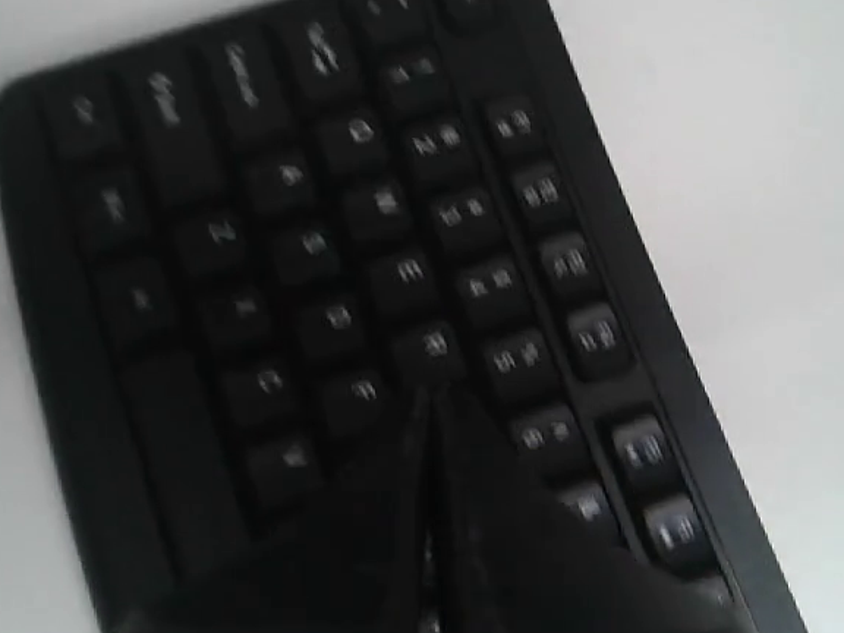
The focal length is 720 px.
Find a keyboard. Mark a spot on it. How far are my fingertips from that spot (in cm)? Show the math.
Where the fingertips would meet: pixel (431, 477), depth ~ 12.0 cm
Keyboard: pixel (304, 207), depth ~ 17.1 cm
Forward = object depth - fingertip depth = 17.1 - 12.0 = 5.1 cm
Right of the fingertips ~ -3.0 cm
Down from the fingertips ~ -5.0 cm
Distance = sqrt(forward**2 + right**2 + down**2) = sqrt(5.1**2 + (-3.0)**2 + (-5.0)**2) = 7.7 cm
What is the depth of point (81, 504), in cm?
16.4
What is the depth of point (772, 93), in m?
0.200
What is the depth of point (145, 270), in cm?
16.8
